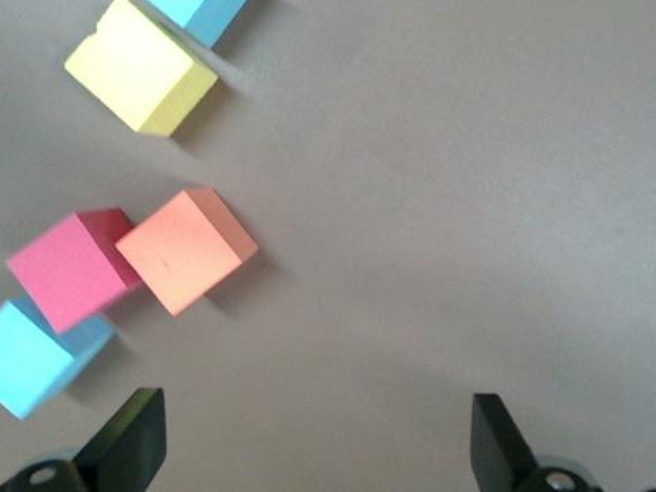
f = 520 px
Quick one: depth of the point at (173, 236)? Reply in plain English.
The camera is 0.344m from the point at (173, 236).
Distance between the point at (329, 379) and the point at (260, 167) please
Reply in plain English.
Close to 0.175m.
Tell me the distance from the viewpoint to the point at (317, 186). Reply in plain English.
Estimated at 0.395m.
The point at (614, 217) from the point at (15, 379), distance? Reply in plain English.
About 0.449m, straight-line.
